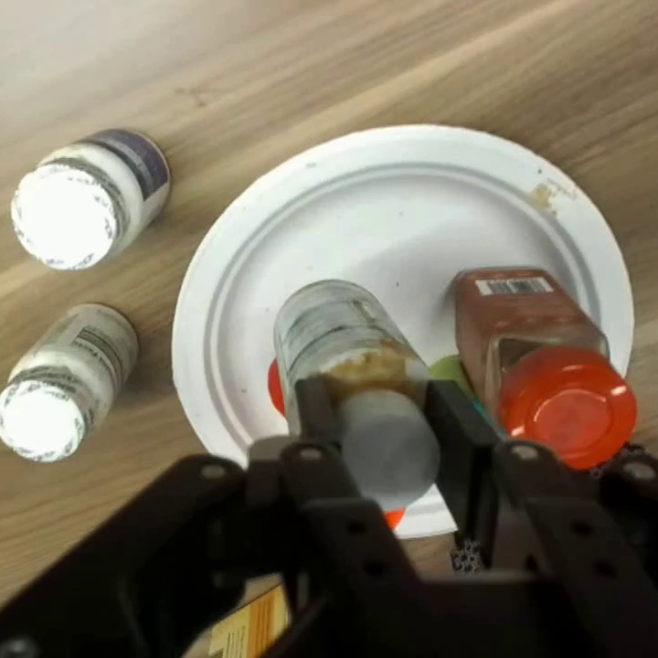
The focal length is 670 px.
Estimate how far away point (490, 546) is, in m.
0.130
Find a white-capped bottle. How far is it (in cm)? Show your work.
Location: (69, 373)
Edges: (31, 349), (104, 417)
Span in the image = sqrt((104 - 31)^2 + (417 - 349)^2) = 100 px
True span ≈ 4.4 cm
Distance from the camera = focal length * true span / span in the image = 670 * 4.4 / 100 = 29.5 cm
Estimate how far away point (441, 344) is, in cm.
34.0
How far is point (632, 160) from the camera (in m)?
0.299
